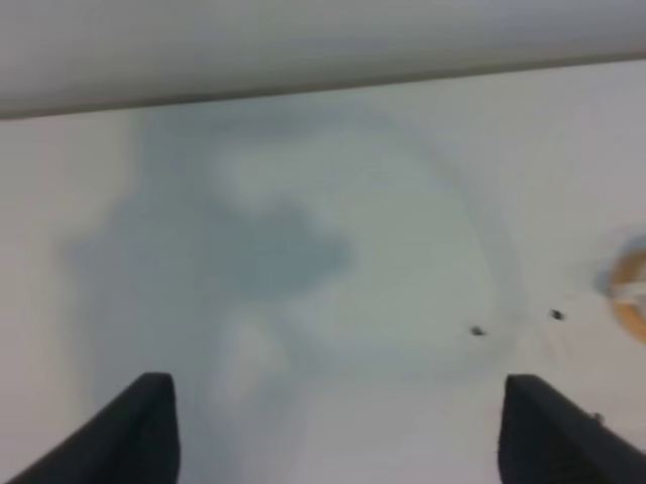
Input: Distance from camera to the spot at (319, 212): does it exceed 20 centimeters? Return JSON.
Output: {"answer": true}
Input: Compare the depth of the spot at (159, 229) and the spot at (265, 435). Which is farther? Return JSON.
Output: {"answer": "spot at (159, 229)"}
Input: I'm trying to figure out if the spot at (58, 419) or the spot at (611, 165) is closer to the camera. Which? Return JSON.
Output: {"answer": "spot at (58, 419)"}
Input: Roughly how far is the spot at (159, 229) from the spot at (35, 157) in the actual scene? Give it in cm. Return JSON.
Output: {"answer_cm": 12.8}
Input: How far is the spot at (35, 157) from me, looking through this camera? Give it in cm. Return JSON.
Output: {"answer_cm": 52.1}
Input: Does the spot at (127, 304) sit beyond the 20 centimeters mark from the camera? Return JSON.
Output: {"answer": true}
